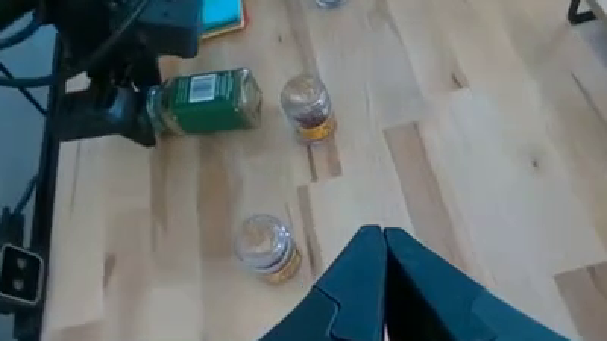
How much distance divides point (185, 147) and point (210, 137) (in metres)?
0.03

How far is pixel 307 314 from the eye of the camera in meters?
0.07

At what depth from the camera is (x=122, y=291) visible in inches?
16.66

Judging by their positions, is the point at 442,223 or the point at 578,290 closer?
the point at 578,290

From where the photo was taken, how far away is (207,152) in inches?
18.57

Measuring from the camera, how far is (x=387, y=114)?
1.461 feet

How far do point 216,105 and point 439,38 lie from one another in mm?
225

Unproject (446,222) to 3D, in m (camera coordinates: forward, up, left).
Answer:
(0.387, -0.041, -0.115)

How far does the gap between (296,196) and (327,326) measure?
365 millimetres

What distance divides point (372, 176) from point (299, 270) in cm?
10.0

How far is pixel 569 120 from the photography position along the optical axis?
0.40 meters

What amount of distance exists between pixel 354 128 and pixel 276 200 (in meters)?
0.10

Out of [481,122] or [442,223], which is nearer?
[442,223]

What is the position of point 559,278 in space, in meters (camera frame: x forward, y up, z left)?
(0.347, -0.079, -0.187)

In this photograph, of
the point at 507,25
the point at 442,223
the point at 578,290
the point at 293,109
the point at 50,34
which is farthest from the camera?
the point at 50,34

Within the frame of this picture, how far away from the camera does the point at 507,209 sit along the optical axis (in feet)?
1.24

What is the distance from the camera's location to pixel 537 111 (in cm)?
41.2

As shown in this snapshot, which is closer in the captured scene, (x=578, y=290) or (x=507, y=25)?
(x=578, y=290)

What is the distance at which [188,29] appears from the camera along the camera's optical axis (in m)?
0.39

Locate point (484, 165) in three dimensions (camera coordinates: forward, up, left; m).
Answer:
(0.401, 0.004, -0.152)

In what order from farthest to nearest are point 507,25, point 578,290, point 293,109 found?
point 507,25 > point 293,109 > point 578,290

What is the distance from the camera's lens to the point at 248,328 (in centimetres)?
38.4

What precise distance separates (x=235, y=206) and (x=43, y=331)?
0.616 ft
